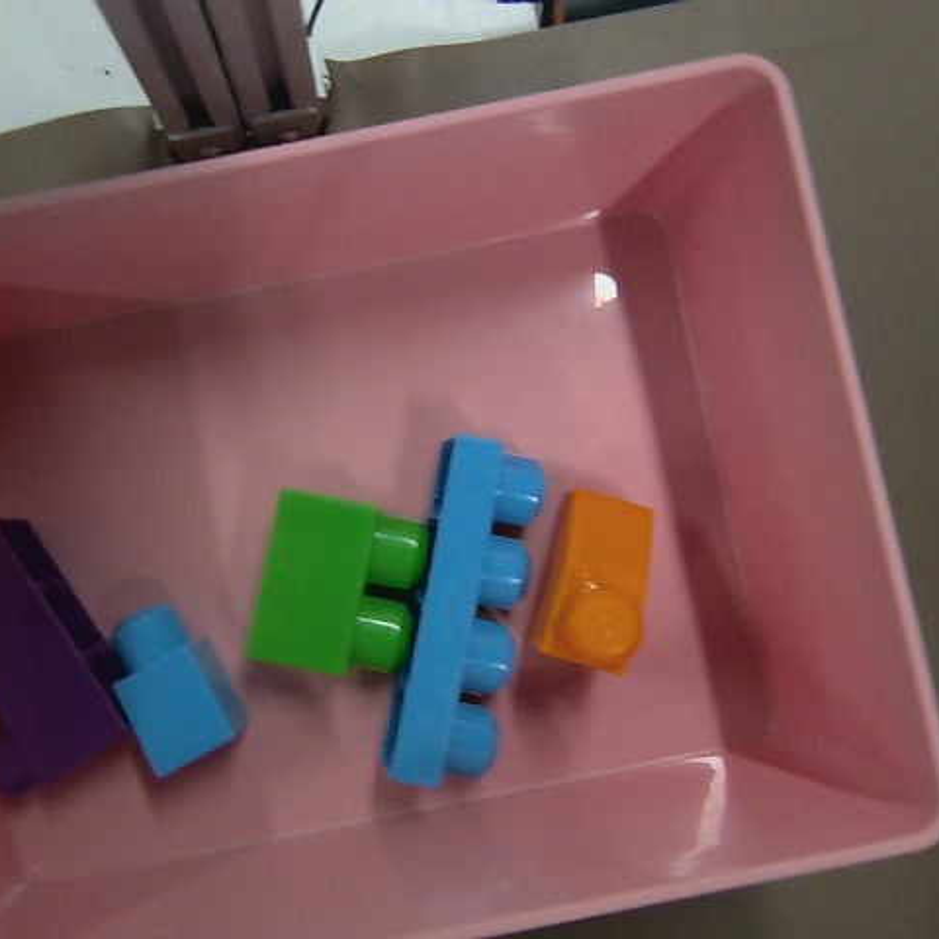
| grip width for the small light blue block at (180, 703) | 37 mm |
| the small light blue block at (180, 703) len | 57 mm |
